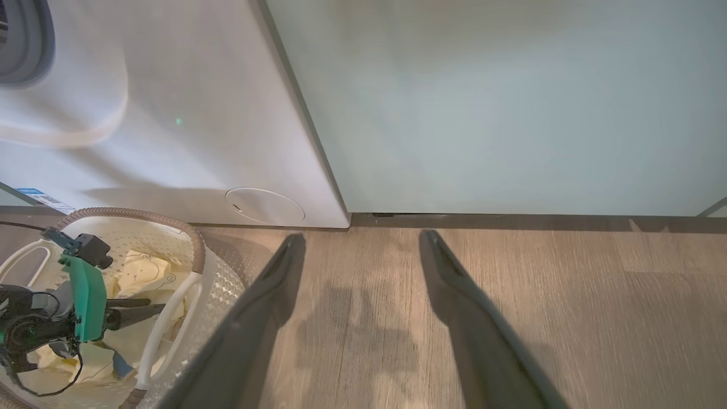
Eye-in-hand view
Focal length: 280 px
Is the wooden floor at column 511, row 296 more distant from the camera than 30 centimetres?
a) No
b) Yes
b) Yes
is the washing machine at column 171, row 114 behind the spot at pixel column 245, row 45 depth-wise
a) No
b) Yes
b) Yes
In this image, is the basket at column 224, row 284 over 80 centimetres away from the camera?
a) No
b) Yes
a) No
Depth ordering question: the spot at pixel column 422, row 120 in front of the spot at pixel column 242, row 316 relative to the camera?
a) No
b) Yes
a) No
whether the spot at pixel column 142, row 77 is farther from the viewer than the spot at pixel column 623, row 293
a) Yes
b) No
b) No
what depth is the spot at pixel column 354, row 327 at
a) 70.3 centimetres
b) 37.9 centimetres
b) 37.9 centimetres
